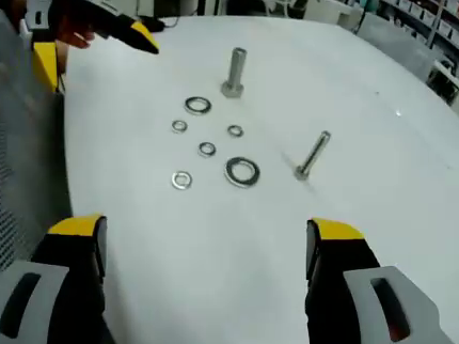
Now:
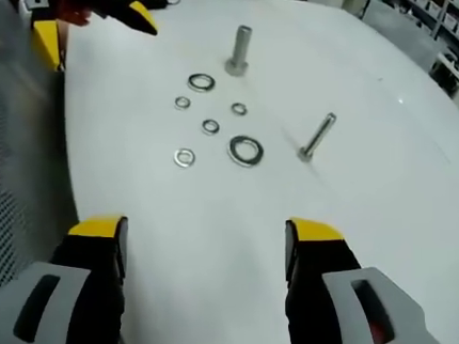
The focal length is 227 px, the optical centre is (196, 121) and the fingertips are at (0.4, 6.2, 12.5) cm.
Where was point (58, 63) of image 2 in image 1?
[56, 86]
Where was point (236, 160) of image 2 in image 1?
[233, 181]
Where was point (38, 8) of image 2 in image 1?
[39, 29]
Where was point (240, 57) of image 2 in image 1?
[236, 79]
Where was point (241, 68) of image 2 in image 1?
[237, 91]
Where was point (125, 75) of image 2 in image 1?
[123, 98]
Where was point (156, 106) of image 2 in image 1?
[154, 128]
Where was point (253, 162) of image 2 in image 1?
[249, 183]
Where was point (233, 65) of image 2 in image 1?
[229, 87]
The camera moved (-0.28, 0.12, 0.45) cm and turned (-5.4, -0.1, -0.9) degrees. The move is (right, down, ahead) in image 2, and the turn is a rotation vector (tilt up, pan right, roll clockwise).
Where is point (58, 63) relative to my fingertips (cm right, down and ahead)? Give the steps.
In image 1: (56, 86)
Lens distortion: too large to triangulate
Depth ~ 16.7 cm
Right of the camera ~ -12.1 cm
Down from the camera ~ -5.1 cm
Offset = (right, down, depth) - fingertips = (-12.1, -5.1, 16.7) - (0.4, 6.2, 12.5) = (-12.5, -11.3, 4.2) cm
Between the fingers? no
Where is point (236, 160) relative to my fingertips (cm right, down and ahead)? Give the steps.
In image 1: (233, 181)
Lens distortion: small
Corrected for the turn = (233, 181) rotated by (5.4, 0.1, 0.9) degrees = (232, 159)
Shift in x = 232 - 236 = -4 px, too small to triangulate
Depth ~ 20.6 cm
Right of the camera = (x - centre x) * depth / focal length = (236 - 196) * 20.6 / 227 = 3.6 cm
Down from the camera = (y - centre y) * depth / focal length = (160 - 121) * 20.6 / 227 = 3.5 cm
Offset = (right, down, depth) - fingertips = (3.6, 3.5, 20.6) - (0.4, 6.2, 12.5) = (3.2, -2.7, 8.1) cm
Between the fingers? no
